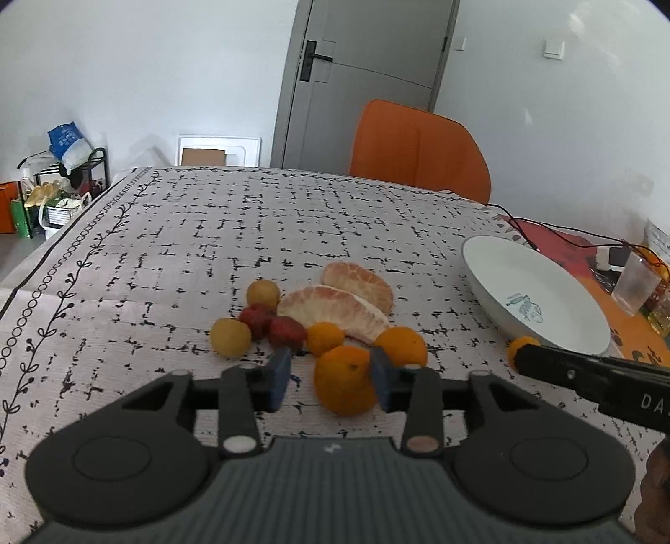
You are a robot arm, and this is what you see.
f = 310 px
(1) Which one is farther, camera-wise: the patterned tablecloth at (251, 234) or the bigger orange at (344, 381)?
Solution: the patterned tablecloth
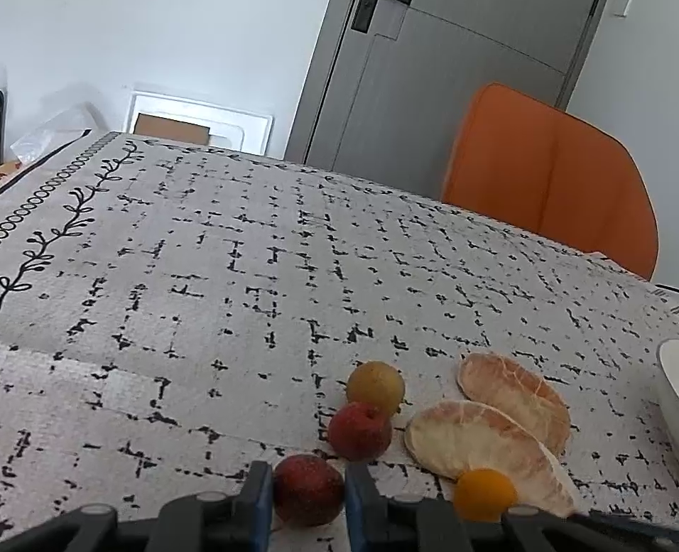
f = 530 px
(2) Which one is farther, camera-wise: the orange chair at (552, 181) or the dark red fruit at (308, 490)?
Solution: the orange chair
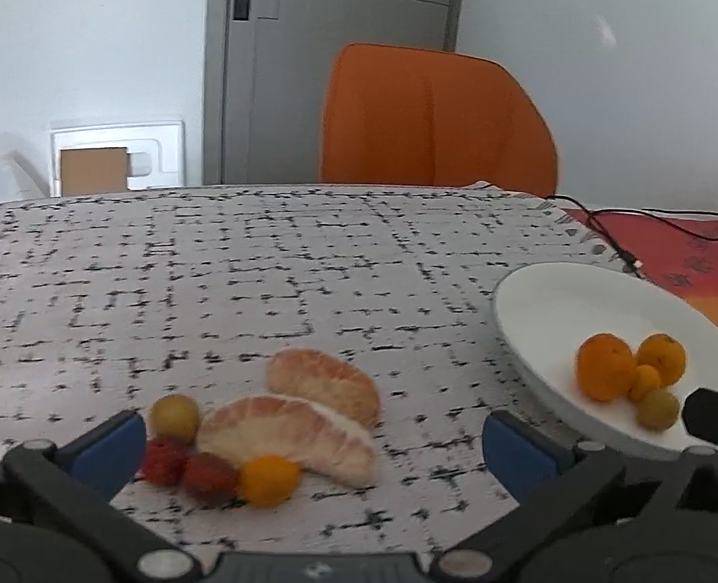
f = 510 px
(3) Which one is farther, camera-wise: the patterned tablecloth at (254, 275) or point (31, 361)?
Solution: the patterned tablecloth at (254, 275)
